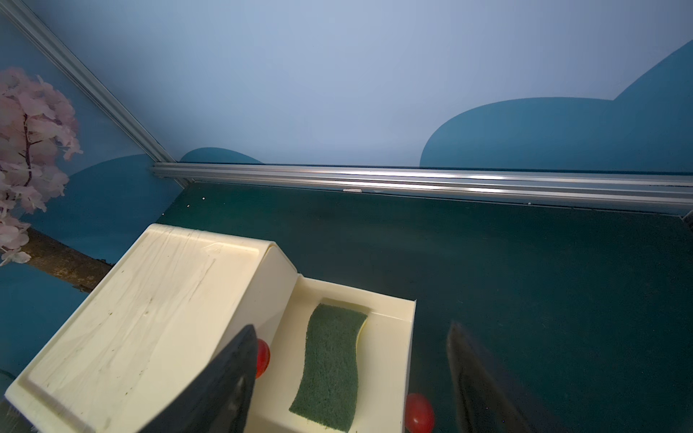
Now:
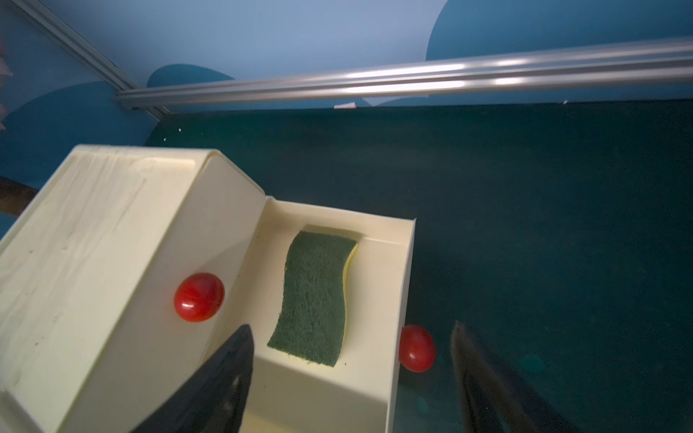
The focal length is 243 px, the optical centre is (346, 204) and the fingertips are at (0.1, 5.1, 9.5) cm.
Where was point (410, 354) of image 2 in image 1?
[414, 419]
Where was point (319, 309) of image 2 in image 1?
[336, 376]
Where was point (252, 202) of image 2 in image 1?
[289, 280]
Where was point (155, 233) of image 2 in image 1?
[227, 305]
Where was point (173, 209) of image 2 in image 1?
[242, 287]
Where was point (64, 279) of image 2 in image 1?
[147, 339]
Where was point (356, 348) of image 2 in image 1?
[366, 416]
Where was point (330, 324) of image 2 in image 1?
[345, 391]
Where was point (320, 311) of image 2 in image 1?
[337, 379]
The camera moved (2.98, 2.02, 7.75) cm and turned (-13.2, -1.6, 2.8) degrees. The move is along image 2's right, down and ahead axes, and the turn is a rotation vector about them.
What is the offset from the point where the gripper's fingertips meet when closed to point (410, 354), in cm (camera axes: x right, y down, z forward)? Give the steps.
In image 1: (414, 419)
Lens distortion: small, but non-square pixels can throw off triangulation
Estimated depth: about 18.6 cm
Right of the camera: about 4.9 cm
Down from the camera: about 10.8 cm
From the fingertips = (right, down, depth) - fingertips = (4.9, 10.8, 18.6) - (0.1, 5.1, 9.5) = (4.8, 5.7, 9.1) cm
Between the fingers? no
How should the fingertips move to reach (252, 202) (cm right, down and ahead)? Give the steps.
In image 1: (289, 280)
Lens distortion: small
With the camera's turn undone = (289, 280) rotated by (13.2, 1.6, -2.8) degrees = (301, 224)
Shift in x = 301 - 252 = 49 px
Pixels from centre = 301 - 346 = -45 px
Depth = (focal length * move right - pixels from centre * move ahead) / shift = (243 * 2.98 - (-45) * 7.75) / 49 = (724.14 - (-348.75)) / 49 = 1072.89 / 49 = 21.9 cm
Right of the camera = (x - centre x) * depth / focal length = (252 - 346) * 21.9 / 243 = -8.5 cm
Down from the camera = (y - centre y) * depth / focal length = (202 - 204) * 21.9 / 243 = -0.2 cm
From the fingertips = (right, down, depth) - fingertips = (-8.5, -0.2, 21.9) - (0.1, 5.1, 9.5) = (-8.6, -5.3, 12.4) cm
Between the fingers? no
